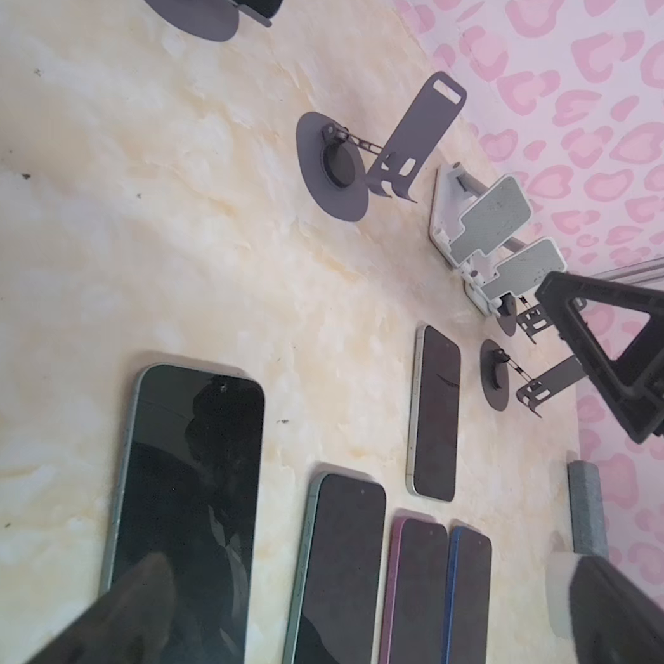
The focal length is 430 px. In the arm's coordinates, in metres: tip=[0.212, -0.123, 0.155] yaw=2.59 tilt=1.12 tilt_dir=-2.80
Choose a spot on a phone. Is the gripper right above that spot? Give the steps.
Phone: at (189, 472)
Spot straight below the gripper: (98, 531)
Offset right in the picture ≈ 0.034 m
Offset up in the picture ≈ 0.022 m
Picture right, in the arm's axes = (cos(yaw), sin(yaw)) = (cos(2.59), sin(2.59)) = (-0.852, 0.524)
Picture up, in the arm's axes = (-sin(yaw), cos(yaw)) = (-0.524, -0.852)
Move = offset right · picture right + offset up · picture up = 0.034 · (-0.852, 0.524) + 0.022 · (-0.524, -0.852) = (-0.040, -0.001) m
New position = tip + move = (0.212, -0.123) + (-0.040, -0.001) = (0.172, -0.124) m
Distance to move = √((-0.040)² + (-0.001)²) = 0.040 m
Lined up (within 0.02 m)? 0.040 ≥ 0.02, so no
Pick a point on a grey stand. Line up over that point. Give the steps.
Grey stand: at (197, 10)
Spot straight below the gripper: (98, 531)
Offset right in the picture ≈ 0.006 m
Offset up in the picture ≈ 0.282 m
Picture right, in the arm's axes = (cos(yaw), sin(yaw)) = (cos(2.59), sin(2.59)) = (-0.852, 0.524)
Picture up, in the arm's axes = (-sin(yaw), cos(yaw)) = (-0.524, -0.852)
Move = offset right · picture right + offset up · picture up = 0.006 · (-0.852, 0.524) + 0.282 · (-0.524, -0.852) = (-0.153, -0.237) m
New position = tip + move = (0.212, -0.123) + (-0.153, -0.237) = (0.059, -0.360) m
Distance to move = √((-0.153)² + (-0.237)²) = 0.282 m
Already lined up (within 0.02 m)? 0.282 ≥ 0.02, so no
